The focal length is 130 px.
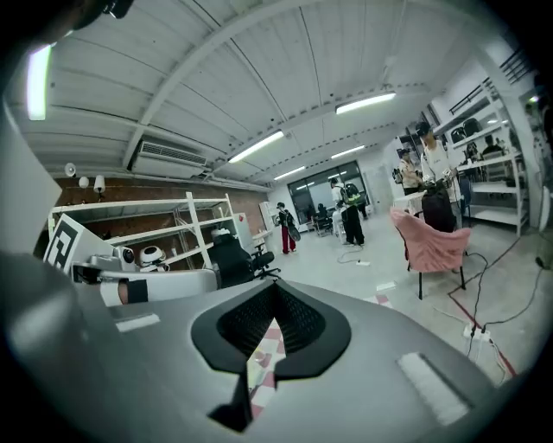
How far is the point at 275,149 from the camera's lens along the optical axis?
10.946ft

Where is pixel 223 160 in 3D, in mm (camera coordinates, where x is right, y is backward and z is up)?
(-1264, -2836, 1342)

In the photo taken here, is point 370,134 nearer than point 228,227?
No

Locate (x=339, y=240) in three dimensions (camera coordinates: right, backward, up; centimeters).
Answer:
(178.7, -347.2, -66.3)

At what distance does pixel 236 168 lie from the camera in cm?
369.6

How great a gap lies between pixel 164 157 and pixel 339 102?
125.88 inches

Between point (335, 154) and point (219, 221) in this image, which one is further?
point (335, 154)

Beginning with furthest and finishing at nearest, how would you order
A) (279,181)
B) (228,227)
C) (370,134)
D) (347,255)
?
(279,181) → (370,134) → (228,227) → (347,255)

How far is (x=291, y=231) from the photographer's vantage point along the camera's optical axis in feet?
11.62

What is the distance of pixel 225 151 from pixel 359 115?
3325mm

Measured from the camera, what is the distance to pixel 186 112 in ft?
4.30

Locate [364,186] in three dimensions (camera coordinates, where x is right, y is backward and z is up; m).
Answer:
(3.417, -4.449, 1.184)

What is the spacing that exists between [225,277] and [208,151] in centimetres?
248.9

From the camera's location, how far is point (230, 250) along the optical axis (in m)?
2.16

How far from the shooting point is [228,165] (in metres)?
3.35

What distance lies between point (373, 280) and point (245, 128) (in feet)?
10.48

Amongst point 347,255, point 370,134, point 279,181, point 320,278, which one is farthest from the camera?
point 279,181

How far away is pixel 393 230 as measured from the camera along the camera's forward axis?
2.48m

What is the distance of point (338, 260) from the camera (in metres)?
2.31

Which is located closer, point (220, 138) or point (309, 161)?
point (220, 138)

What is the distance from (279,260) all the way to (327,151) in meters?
3.84

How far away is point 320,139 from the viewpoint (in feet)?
11.02

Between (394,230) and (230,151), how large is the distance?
14.088 ft
